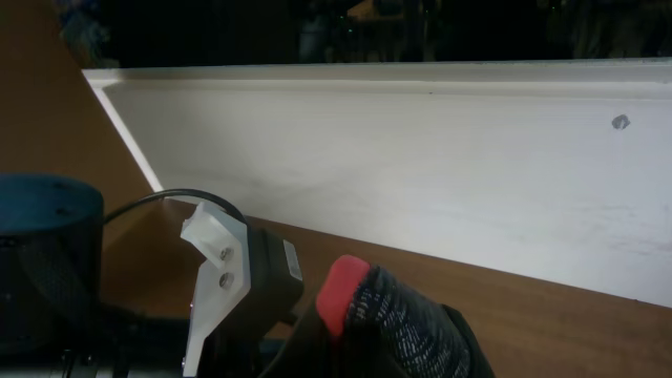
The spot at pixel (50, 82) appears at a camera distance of 751 mm.
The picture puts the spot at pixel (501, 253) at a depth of 638 mm.
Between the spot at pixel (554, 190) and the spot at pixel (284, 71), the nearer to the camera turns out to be the spot at pixel (554, 190).
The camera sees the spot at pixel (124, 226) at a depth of 954 mm.
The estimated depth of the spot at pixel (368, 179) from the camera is 658 mm.
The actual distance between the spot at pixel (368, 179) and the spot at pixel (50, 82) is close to 735 mm.
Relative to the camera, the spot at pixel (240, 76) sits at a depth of 634 mm.
